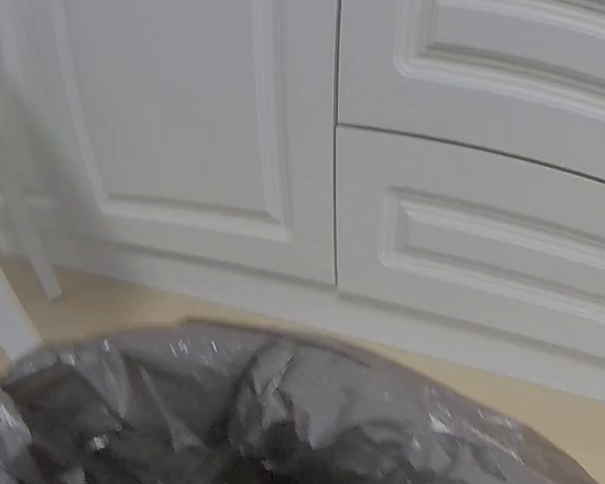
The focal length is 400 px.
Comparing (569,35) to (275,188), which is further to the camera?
(275,188)

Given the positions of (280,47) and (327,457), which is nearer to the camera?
(327,457)

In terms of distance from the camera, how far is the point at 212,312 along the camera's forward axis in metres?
0.566

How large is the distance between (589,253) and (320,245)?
269 millimetres

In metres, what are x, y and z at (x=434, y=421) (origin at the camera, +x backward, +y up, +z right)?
(-0.117, -0.058, 0.042)

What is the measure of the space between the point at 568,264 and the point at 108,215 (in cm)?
56.9

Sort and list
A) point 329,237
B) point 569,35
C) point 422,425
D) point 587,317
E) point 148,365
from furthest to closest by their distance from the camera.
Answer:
point 329,237, point 587,317, point 569,35, point 148,365, point 422,425

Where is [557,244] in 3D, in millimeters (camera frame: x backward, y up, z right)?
(-312, 10, 220)

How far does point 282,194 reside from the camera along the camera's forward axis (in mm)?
428

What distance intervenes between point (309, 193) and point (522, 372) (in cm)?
31.2

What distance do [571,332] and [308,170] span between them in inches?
12.16

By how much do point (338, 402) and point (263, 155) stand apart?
0.320 metres

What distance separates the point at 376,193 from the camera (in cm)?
37.9

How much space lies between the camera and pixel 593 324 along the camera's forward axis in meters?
0.320

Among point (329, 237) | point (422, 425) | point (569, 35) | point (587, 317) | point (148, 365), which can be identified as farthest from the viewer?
point (329, 237)

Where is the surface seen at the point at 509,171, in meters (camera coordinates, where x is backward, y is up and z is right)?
(-0.308, 0.066, 0.164)

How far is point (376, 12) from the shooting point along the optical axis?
0.305 meters

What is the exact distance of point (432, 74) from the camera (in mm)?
307

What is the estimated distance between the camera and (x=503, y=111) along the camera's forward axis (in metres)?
0.291

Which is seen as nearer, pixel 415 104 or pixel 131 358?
pixel 131 358

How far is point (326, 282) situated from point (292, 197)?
10.3cm

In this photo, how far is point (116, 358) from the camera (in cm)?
16.3

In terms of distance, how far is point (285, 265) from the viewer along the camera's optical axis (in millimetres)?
475
